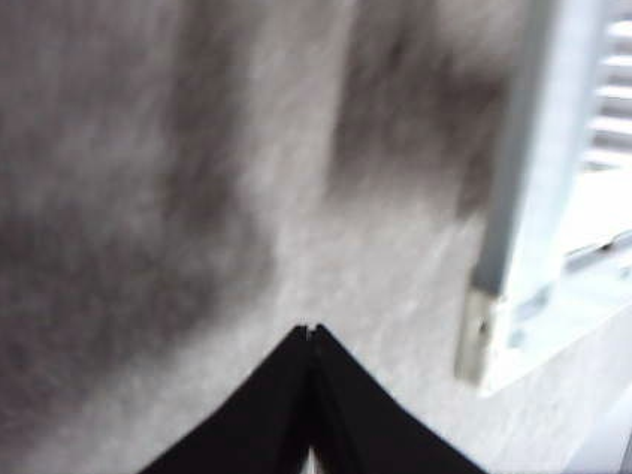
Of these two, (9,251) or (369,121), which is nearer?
(9,251)

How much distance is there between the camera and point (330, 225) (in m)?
0.154

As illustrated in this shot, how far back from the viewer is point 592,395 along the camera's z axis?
45.8cm

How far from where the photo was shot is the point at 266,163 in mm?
131

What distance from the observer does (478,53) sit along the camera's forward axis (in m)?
0.183

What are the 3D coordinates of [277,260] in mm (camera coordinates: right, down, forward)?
(-8, 5, 143)

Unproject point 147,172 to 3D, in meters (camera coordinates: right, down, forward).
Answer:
(-0.027, -0.010, 0.109)

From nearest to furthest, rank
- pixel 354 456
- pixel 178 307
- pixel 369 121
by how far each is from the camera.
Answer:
pixel 354 456 → pixel 178 307 → pixel 369 121

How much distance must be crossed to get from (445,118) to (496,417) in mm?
169

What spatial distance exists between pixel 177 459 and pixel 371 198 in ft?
0.303

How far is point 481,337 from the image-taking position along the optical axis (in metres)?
0.120

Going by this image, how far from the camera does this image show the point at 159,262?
0.383ft

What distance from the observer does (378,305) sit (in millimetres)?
184

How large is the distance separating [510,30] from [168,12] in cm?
12.3

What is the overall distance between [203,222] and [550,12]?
6.7 centimetres

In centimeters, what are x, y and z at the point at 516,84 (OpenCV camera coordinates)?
(3.3, -2.5, 11.1)

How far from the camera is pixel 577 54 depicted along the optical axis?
0.111 m

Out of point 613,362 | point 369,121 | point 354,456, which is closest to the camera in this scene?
point 354,456

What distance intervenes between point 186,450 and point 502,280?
0.195 feet

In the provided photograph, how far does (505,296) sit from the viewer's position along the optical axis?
11.7cm

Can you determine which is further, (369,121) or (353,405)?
(369,121)

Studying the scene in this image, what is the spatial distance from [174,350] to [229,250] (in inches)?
0.83

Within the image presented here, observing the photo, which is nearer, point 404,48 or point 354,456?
point 354,456
